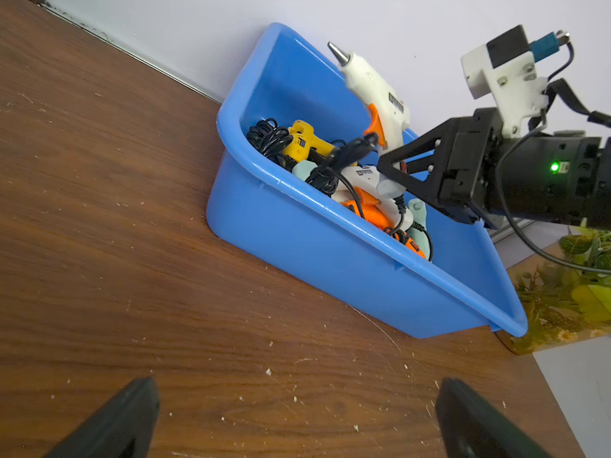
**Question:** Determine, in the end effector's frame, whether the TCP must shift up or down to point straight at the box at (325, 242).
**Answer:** down

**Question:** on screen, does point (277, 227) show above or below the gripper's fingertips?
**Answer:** above

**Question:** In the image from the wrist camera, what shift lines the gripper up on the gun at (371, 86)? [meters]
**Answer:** right: 0.078 m, up: 0.063 m

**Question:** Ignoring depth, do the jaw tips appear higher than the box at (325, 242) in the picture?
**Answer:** no

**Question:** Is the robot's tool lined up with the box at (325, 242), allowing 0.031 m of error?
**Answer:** no

